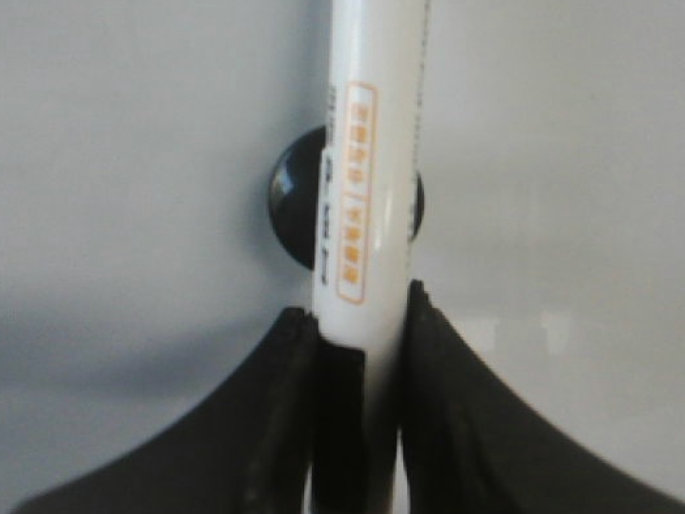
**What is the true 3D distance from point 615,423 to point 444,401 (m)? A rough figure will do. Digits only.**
0.12

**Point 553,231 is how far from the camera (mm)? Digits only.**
148

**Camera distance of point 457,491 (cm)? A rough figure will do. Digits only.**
7

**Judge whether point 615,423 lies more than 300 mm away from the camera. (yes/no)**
No.

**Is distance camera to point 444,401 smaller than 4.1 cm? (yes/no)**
No.

